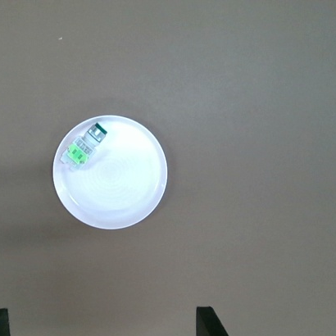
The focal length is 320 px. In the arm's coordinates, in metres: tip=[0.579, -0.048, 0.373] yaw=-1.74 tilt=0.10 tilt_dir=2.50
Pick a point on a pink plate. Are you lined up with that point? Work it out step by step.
Pink plate: at (111, 171)
Spot straight below the gripper: (124, 189)
Error right in the picture: about -0.022 m
Error up in the picture: about 0.030 m
Picture right, in the arm's axes = (cos(yaw), sin(yaw)) = (cos(-1.74), sin(-1.74)) = (-0.168, -0.986)
Picture up, in the arm's axes = (-sin(yaw), cos(yaw)) = (0.986, -0.168)
Move = error right * picture right + error up * picture up = -0.022 * (-0.168, -0.986) + 0.030 * (0.986, -0.168) = (0.033, 0.017) m
New position = tip + move = (0.579, -0.048) + (0.033, 0.017) = (0.612, -0.031) m
Distance to move = sqrt(0.033^2 + 0.017^2) = 0.037 m
Lined up (within 0.02 m)? 0.037 >= 0.02, so no
